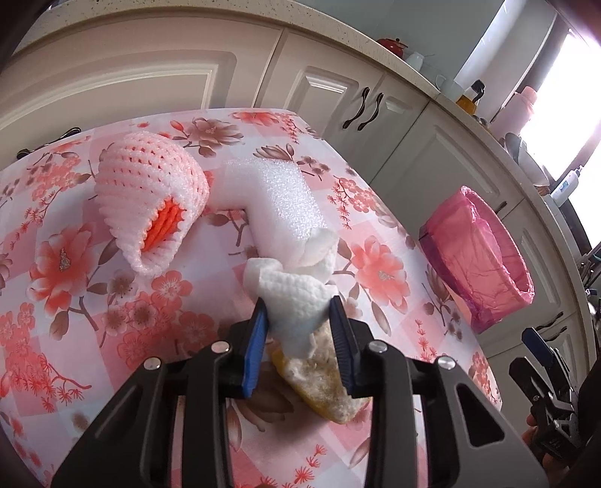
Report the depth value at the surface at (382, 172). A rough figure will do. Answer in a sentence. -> The camera sees the surface at (382, 172) at a depth of 836 mm.
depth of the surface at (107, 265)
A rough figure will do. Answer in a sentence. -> The distance between the lens and the surface at (107, 265) is 126 mm.
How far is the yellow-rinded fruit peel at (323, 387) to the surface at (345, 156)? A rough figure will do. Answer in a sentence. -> Measured in 3D, the distance from the yellow-rinded fruit peel at (323, 387) to the surface at (345, 156) is 658 mm.
